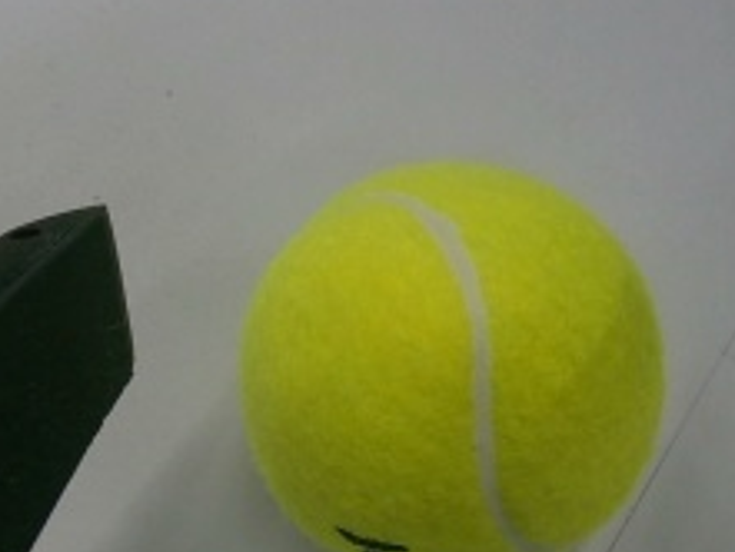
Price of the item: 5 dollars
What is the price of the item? 5 dollars
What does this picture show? A bright yellow-green tennis ball rests on a pale grey surface, with a dark gripper finger at the left edge.
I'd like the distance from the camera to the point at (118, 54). 173 millimeters
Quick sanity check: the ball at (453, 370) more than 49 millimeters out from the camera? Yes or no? yes
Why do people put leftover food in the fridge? The cold slows down spoiling, so the food stays safe to eat for longer.
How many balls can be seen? One
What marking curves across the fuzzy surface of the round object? A pale curved seam line
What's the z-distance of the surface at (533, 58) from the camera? 191 millimeters
